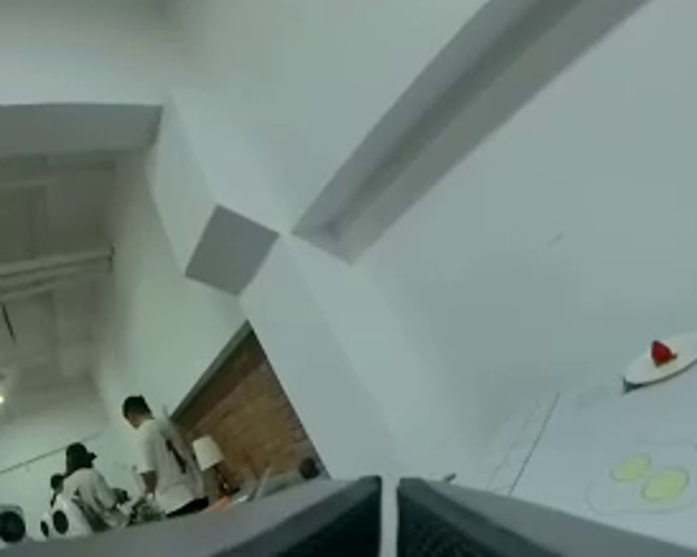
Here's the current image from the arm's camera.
Operator: I want to know how far point x=166, y=405 is from the camera.
Robot: From where the picture was taken, point x=166, y=405 is about 2.578 m away.
Operator: Point to the plate.
Robot: x=685, y=354
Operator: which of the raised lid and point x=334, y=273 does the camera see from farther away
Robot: I can't find the raised lid in this picture.
